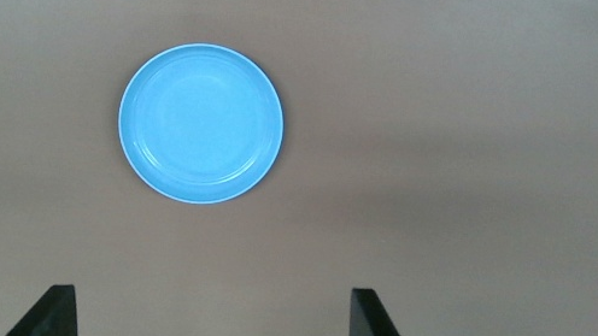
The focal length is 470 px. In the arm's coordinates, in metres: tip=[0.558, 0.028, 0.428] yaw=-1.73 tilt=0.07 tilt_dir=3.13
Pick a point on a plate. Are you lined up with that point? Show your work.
Plate: pixel (201, 115)
Spot straight below the gripper: (232, 112)
Gap right in the picture ≈ -0.038 m
Gap up in the picture ≈ -0.002 m
Picture right, in the arm's axes = (cos(yaw), sin(yaw)) = (cos(-1.73), sin(-1.73)) = (-0.159, -0.987)
Picture up, in the arm's axes = (-sin(yaw), cos(yaw)) = (0.987, -0.159)
Move = gap right × picture right + gap up × picture up = -0.038 × (-0.159, -0.987) + (-0.002) × (0.987, -0.159) = (0.004, 0.038) m
Target = tip + move = (0.558, 0.028) + (0.004, 0.038) = (0.562, 0.066) m
Distance to move = √(0.004² + 0.038²) = 0.038 m
Lined up (within 0.02 m)? 0.038 ≥ 0.02, so no
